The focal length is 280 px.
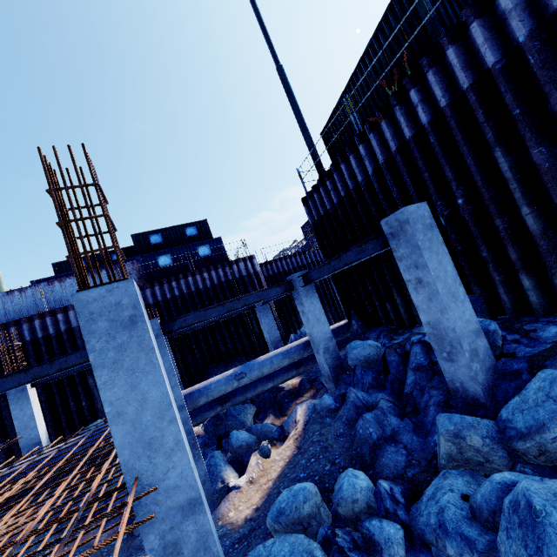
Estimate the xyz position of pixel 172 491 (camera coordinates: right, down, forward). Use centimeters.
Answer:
(-108, 218, 286)

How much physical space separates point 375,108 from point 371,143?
1.92 metres

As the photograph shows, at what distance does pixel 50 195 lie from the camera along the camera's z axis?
10.5 feet

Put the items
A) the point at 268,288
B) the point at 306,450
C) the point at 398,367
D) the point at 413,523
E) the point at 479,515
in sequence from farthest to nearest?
1. the point at 268,288
2. the point at 398,367
3. the point at 306,450
4. the point at 413,523
5. the point at 479,515

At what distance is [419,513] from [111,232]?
209 inches

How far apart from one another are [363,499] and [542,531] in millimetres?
2214

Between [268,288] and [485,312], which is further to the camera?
[268,288]

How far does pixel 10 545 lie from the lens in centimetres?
244

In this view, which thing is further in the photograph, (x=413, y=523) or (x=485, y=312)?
(x=485, y=312)

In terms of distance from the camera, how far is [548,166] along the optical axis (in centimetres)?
491

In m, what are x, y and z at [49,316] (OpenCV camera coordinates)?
(-12.21, 2.02, 14.83)

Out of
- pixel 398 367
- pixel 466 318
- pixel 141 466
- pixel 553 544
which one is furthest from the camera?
pixel 398 367

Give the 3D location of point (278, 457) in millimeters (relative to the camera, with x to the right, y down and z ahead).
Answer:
(12, 4779, 7441)

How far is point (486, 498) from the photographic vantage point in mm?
3035

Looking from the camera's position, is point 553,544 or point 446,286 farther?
point 446,286

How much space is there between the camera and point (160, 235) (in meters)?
22.5

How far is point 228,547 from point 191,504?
3.50 meters

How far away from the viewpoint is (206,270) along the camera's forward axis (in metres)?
18.3

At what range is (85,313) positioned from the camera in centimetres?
294

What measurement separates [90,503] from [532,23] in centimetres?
902

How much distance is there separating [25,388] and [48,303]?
8.53 metres

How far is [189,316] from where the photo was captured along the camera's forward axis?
27.2 feet

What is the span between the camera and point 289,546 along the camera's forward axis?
3.60 metres
